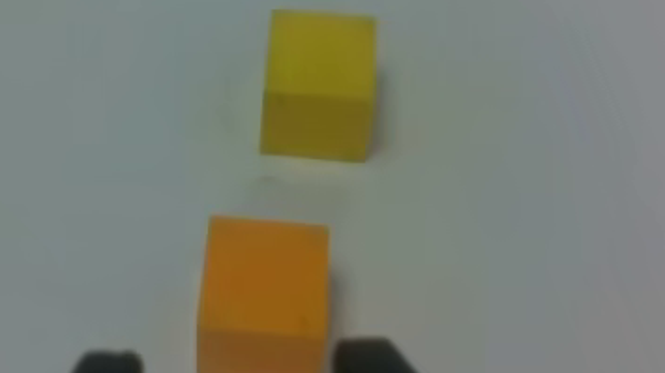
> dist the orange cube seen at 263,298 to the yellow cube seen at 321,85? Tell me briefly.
0.089 metres
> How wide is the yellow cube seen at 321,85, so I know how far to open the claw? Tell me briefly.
About 0.041 metres across.
